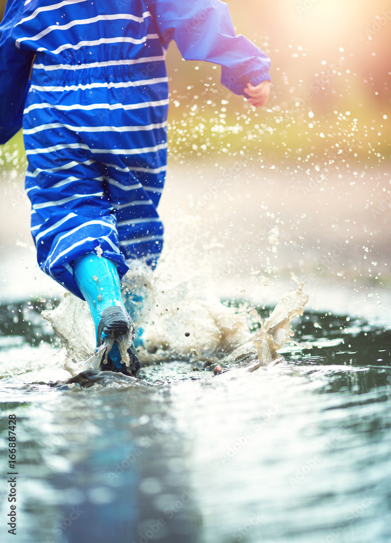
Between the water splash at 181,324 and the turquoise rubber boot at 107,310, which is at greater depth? water splash
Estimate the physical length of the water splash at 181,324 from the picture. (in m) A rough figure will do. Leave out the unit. 0.5
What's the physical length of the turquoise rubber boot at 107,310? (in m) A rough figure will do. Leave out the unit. 0.2
